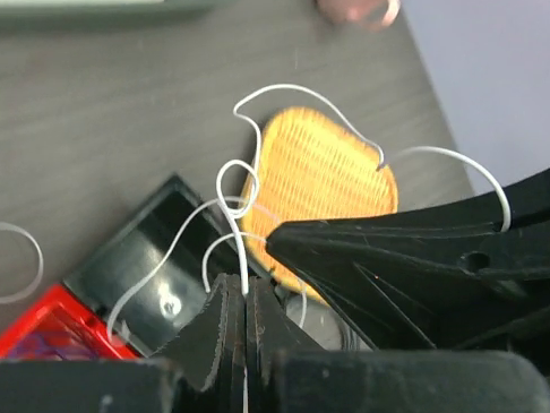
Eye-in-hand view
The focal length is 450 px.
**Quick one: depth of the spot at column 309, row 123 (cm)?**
51.0 centimeters.

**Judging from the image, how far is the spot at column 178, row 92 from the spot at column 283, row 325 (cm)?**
39.4 centimeters.

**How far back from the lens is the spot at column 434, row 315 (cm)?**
17.7 centimeters.

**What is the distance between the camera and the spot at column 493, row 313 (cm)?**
15.8 centimeters.

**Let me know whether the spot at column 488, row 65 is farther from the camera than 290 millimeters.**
Yes.

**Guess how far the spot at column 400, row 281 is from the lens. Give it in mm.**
172 millimeters.

